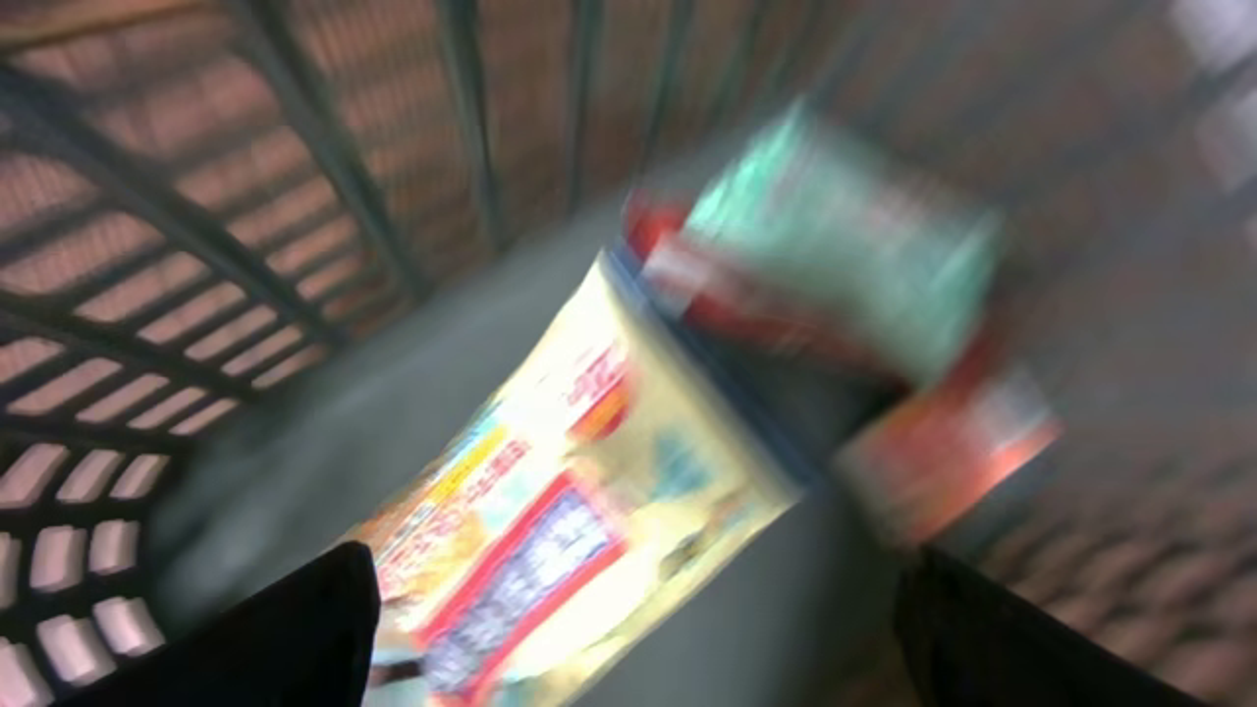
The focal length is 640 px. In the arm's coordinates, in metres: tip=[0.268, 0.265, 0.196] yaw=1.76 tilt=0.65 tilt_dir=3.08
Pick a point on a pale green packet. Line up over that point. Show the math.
Pale green packet: at (845, 226)
Going straight down, the gripper lands at: (549, 505)
Error right in the image ≈ 0.125 m
Error up in the image ≈ 0.123 m
Image right, in the arm's axes = (cos(yaw), sin(yaw)) = (cos(1.76), sin(1.76)) = (-0.188, 0.982)
Image up, in the arm's axes = (-sin(yaw), cos(yaw)) = (-0.982, -0.188)
Move = error right × image right + error up × image up = 0.125 × (-0.188, 0.982) + 0.123 × (-0.982, -0.188) = (-0.144, 0.100) m
Goal = tip + move = (0.268, 0.265) + (-0.144, 0.100) = (0.124, 0.365) m
Distance to move = √((-0.144)² + 0.100²) = 0.175 m
Lined up to begin with (within 0.02 m)? 0.175 ≥ 0.02, so no
